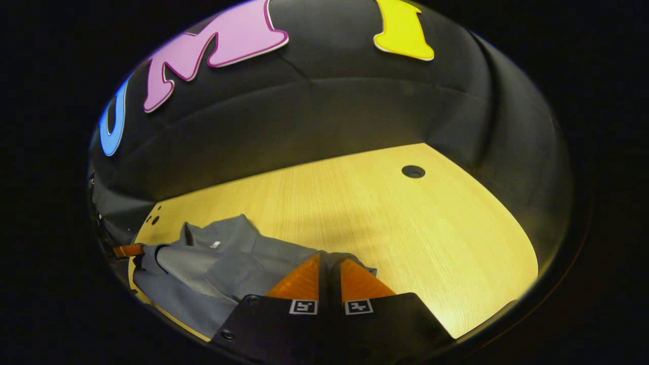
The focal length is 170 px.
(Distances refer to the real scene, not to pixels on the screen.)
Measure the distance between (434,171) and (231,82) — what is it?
1.482 feet

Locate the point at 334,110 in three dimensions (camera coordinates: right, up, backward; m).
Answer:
(0.018, 0.179, -0.301)

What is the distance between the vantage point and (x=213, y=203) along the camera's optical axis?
346mm

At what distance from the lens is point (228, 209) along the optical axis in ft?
1.029

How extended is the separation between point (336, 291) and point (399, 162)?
33.2 centimetres

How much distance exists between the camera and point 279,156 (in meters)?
0.374

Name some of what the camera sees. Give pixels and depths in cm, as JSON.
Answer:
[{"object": "table", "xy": [405, 243], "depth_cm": 18.2}]

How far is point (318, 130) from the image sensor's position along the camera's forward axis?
33.4 centimetres

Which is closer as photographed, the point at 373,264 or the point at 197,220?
the point at 373,264

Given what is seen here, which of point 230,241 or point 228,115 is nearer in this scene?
point 230,241

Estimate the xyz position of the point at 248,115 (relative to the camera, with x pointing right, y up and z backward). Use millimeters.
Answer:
(-155, 162, -270)

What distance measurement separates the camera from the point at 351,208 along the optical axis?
25.8cm

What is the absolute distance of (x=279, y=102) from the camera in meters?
0.266

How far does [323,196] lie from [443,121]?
0.420m

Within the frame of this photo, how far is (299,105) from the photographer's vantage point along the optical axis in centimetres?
27.9

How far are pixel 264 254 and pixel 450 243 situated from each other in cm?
26.1

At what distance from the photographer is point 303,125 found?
1.048 feet

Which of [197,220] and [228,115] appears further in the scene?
[197,220]
